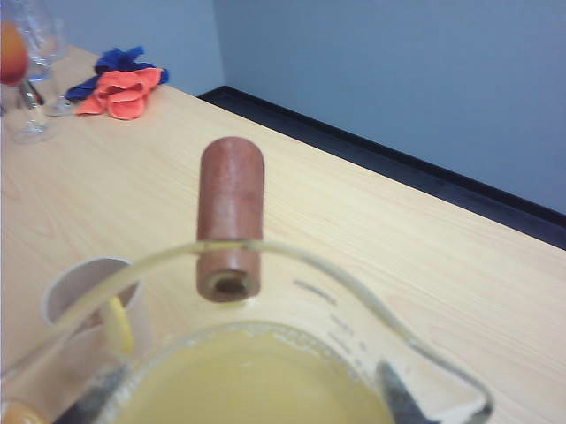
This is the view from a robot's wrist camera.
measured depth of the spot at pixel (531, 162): 1.5 m
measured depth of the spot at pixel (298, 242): 0.5 m
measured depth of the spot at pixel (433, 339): 0.4 m
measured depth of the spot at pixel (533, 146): 1.5 m
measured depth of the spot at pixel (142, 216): 0.5 m
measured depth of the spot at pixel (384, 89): 1.8 m
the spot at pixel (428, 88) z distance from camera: 1.7 m
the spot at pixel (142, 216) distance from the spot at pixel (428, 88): 1.5 m
